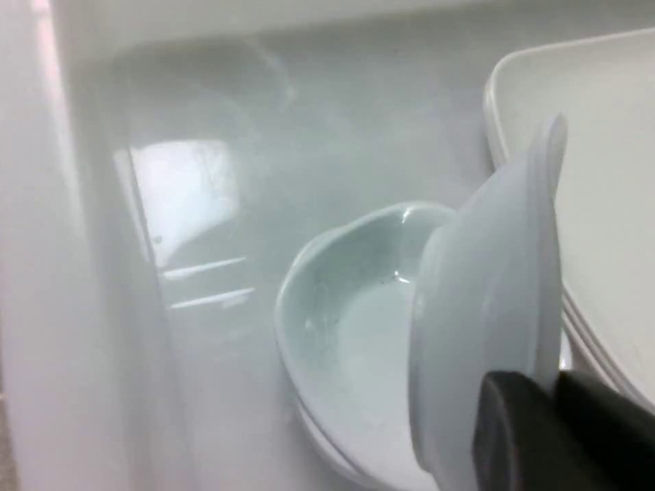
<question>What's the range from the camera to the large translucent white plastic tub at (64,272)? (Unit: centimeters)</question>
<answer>Looking through the camera, the large translucent white plastic tub at (64,272) is about 18.0 centimetres away.</answer>
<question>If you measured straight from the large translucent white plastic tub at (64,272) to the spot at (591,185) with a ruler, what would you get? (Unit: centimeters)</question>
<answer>Measured in 3D, the distance from the large translucent white plastic tub at (64,272) to the spot at (591,185) is 30.5 centimetres.</answer>
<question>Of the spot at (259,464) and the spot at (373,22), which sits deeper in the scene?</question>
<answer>Checking the spot at (259,464) against the spot at (373,22), the farther from the camera turns out to be the spot at (373,22).</answer>
